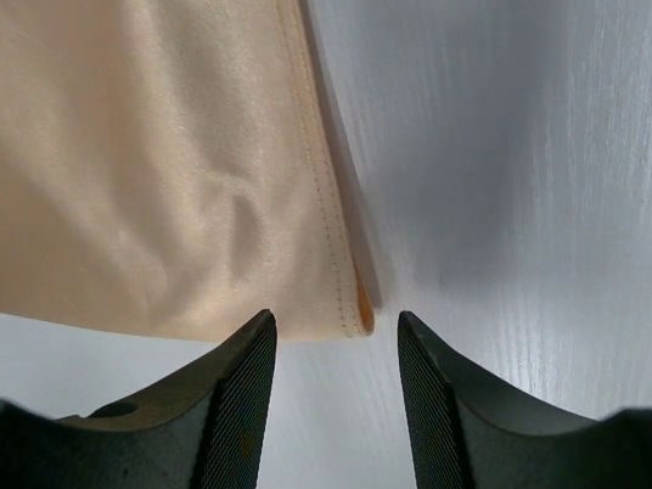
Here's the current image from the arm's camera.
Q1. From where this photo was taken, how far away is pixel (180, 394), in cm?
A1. 8.1cm.

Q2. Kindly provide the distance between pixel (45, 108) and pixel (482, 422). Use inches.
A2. 7.7in.

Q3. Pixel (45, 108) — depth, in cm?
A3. 18.8cm.

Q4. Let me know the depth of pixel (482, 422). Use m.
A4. 0.063m.

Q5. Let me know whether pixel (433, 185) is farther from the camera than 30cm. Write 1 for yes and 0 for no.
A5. 0

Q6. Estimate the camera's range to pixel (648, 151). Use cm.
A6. 11.2cm.

